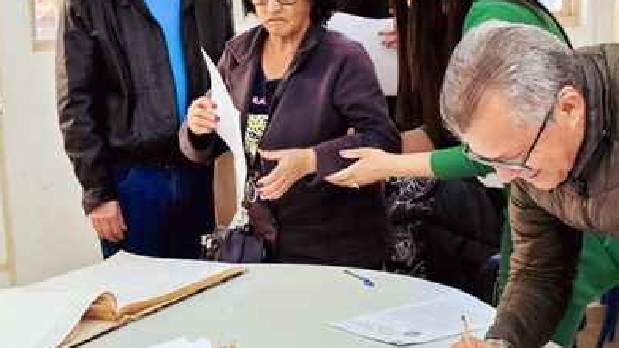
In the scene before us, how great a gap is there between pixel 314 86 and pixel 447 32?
439 millimetres

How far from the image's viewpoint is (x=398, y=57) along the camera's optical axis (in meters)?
3.03

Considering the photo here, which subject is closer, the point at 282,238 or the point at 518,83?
the point at 518,83

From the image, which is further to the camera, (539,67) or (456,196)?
(456,196)

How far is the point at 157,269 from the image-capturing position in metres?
2.66

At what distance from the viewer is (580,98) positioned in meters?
1.63

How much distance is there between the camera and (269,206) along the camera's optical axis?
2.86 m

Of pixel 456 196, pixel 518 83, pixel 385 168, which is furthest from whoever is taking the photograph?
pixel 456 196

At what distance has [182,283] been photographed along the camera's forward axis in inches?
99.1

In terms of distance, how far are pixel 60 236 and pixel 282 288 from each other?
204 cm

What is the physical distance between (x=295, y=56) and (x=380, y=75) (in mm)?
467

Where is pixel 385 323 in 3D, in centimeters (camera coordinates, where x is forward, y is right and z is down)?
(225, 14, 28)

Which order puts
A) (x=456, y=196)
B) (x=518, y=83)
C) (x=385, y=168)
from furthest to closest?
1. (x=456, y=196)
2. (x=385, y=168)
3. (x=518, y=83)

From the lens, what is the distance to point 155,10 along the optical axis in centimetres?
348

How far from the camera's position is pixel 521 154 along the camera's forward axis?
5.44 ft

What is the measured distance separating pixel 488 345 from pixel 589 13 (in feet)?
9.85

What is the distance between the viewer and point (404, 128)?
3134mm

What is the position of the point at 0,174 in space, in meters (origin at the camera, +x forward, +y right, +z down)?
(4.27, -1.09, 0.00)

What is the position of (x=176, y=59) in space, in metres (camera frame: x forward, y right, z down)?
(3.48, -0.38, -0.33)

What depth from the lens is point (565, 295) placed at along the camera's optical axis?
2059 millimetres

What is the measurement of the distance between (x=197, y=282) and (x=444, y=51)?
2.33ft

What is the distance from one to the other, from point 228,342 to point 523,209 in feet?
1.91

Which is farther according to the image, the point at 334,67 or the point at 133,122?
the point at 133,122
